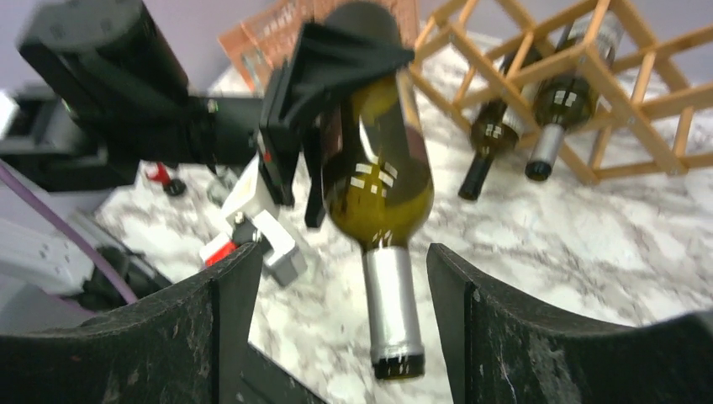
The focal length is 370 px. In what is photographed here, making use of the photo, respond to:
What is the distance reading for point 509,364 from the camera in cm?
7.0

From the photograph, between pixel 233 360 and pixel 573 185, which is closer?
pixel 233 360

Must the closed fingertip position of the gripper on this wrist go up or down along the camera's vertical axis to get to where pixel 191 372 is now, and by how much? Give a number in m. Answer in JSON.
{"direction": "down", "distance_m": 0.021}

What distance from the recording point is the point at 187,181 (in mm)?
742

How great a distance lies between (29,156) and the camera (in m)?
0.248

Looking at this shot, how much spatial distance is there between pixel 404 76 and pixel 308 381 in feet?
1.448

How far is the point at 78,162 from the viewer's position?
0.253 metres

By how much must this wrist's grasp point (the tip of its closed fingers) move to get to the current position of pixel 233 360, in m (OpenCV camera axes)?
(-0.034, 0.030, -0.035)

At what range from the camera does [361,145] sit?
0.228m

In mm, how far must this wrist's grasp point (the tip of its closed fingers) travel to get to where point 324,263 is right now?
458

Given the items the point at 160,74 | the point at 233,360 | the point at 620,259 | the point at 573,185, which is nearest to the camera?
the point at 233,360

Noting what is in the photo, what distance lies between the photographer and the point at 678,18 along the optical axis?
1.815 ft

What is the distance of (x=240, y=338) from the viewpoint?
121 mm

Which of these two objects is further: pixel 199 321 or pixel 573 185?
pixel 573 185

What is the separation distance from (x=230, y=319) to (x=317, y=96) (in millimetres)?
155

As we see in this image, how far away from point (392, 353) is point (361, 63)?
18.1cm

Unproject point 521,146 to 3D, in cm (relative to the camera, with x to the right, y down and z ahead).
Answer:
(25.3, -8.9, 56.4)

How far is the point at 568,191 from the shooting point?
1.865 feet

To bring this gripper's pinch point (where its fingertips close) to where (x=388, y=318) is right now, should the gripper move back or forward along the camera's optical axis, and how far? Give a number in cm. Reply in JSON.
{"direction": "forward", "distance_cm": 4.4}

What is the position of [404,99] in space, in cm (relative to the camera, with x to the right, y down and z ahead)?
(3.2, -7.1, 24.8)

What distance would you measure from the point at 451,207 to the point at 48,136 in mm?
508

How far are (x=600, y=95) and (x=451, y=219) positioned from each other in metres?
0.260

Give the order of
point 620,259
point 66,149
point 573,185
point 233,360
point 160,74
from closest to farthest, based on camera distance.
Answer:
point 233,360, point 160,74, point 66,149, point 620,259, point 573,185

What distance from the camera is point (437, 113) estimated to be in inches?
27.26

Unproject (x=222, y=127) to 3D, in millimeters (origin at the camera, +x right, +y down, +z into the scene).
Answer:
(-96, -54, 255)

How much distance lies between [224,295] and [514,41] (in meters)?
0.583
